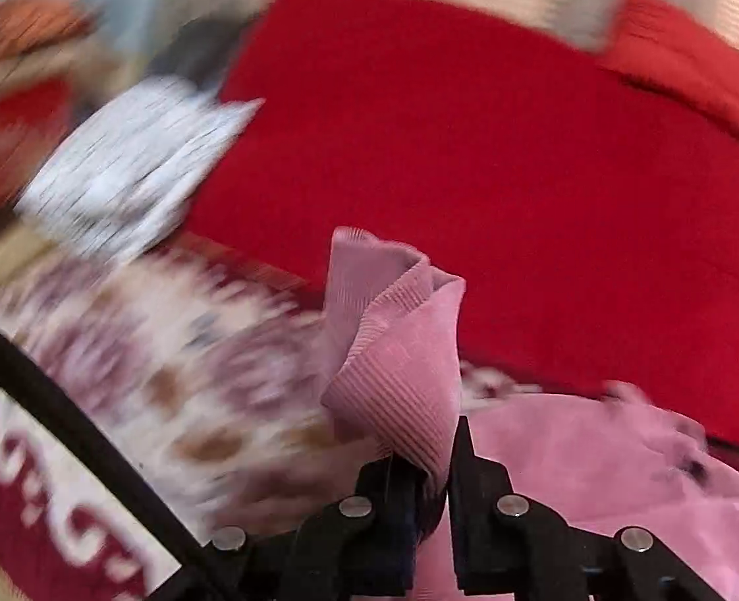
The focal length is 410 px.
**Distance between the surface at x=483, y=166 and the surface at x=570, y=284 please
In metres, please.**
0.202 m

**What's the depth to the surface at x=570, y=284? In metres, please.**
0.497 m

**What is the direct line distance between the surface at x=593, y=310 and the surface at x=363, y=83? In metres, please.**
0.478 m

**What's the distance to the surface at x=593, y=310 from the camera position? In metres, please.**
0.488 m

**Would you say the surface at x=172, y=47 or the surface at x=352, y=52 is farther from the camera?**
the surface at x=172, y=47

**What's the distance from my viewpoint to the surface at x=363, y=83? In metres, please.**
0.566 m

